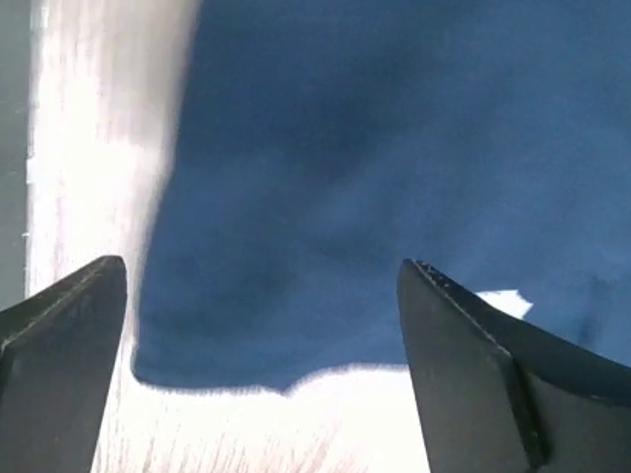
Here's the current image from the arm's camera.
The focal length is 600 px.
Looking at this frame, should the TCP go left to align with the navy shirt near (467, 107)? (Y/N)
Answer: N
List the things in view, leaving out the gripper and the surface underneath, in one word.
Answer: Fabric
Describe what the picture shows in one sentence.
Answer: A piece of dark blue fabric lies on a pale surface, with two dark gripper fingers spread apart at the bottom of the view.
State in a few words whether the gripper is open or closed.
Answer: The gripper is open.
